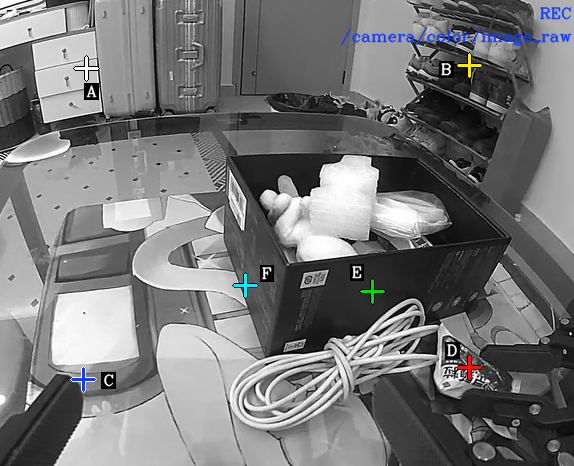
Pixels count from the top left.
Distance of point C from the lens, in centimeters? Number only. 15.6
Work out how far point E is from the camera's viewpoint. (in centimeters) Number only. 18.2
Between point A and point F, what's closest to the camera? point F
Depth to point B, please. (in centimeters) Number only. 147.0
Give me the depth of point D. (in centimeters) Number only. 17.7
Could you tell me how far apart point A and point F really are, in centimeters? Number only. 180.3
